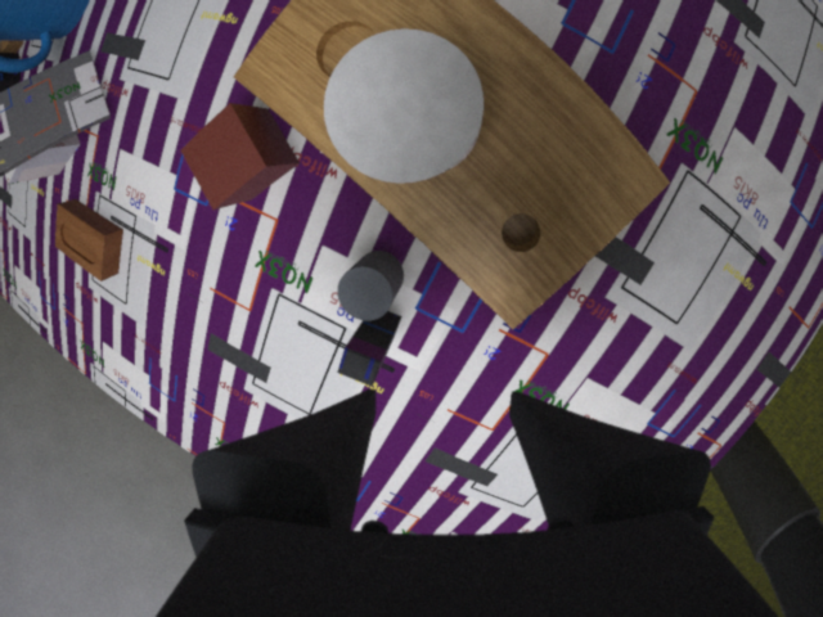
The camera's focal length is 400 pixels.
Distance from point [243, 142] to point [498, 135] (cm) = 12 cm
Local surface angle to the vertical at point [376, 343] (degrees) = 0 deg
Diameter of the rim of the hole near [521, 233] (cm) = 2 cm
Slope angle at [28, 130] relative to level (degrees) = 51 deg
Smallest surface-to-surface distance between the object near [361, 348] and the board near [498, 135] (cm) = 4 cm
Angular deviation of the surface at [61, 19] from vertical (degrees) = 5 deg
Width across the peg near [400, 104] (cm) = 5 cm
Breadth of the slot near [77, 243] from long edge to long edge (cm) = 2 cm
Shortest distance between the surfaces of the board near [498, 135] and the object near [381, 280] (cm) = 2 cm
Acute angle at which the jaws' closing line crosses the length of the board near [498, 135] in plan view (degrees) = 41 deg
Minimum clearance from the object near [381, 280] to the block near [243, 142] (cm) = 6 cm
